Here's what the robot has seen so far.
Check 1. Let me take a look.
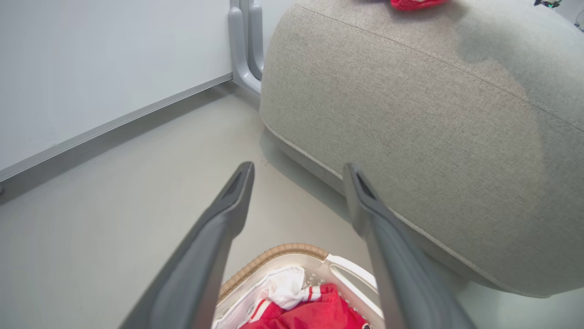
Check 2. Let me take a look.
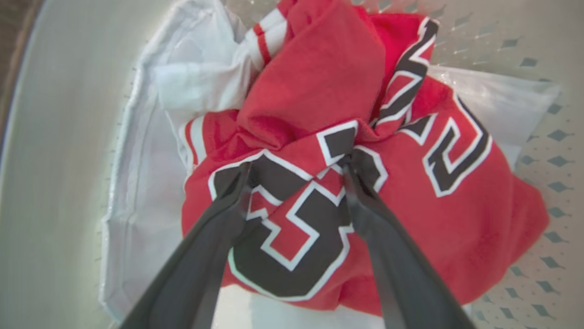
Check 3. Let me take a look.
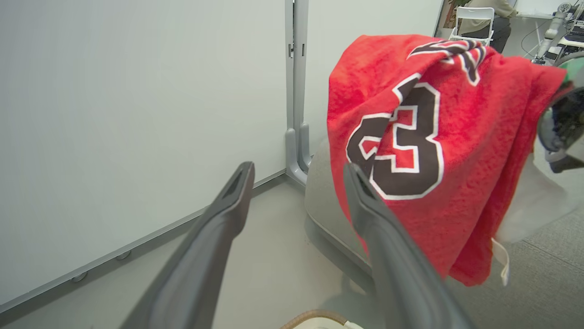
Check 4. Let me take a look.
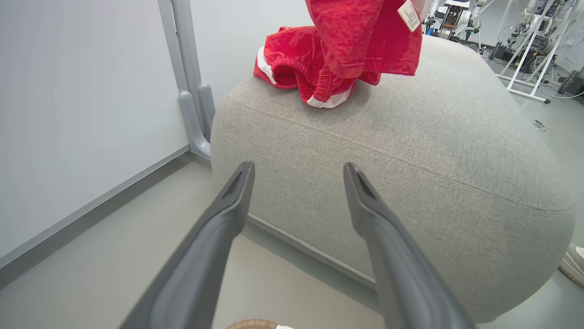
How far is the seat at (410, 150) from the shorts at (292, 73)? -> Approx. 21.3 centimetres.
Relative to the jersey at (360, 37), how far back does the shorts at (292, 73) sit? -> Approx. 10.0 centimetres.
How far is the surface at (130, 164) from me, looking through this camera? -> Approx. 55.2 centimetres.
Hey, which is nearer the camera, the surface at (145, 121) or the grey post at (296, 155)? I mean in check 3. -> The surface at (145, 121).
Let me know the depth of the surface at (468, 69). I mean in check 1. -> Approx. 23.9 centimetres.
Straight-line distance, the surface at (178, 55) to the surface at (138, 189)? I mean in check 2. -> Approx. 8.2 centimetres.
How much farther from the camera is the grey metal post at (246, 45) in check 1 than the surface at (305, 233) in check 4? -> 21.9 centimetres.
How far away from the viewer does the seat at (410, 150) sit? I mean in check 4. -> Approx. 28.8 centimetres.
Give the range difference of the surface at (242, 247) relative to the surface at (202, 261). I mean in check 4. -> Approx. 47.3 centimetres.
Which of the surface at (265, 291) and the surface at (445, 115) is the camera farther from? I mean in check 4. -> The surface at (265, 291).
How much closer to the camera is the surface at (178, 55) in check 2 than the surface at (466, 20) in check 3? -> 207.7 centimetres.
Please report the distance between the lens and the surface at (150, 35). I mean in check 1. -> Approx. 42.9 centimetres.
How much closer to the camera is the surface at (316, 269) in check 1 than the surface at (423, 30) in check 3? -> 77.7 centimetres.
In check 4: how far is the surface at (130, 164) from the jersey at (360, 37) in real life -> Approx. 59.5 centimetres.
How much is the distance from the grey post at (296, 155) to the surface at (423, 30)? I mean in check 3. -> Approx. 93.1 centimetres.
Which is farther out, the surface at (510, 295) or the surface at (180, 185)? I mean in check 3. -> The surface at (180, 185).
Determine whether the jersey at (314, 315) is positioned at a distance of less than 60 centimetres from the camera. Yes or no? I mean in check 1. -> Yes.
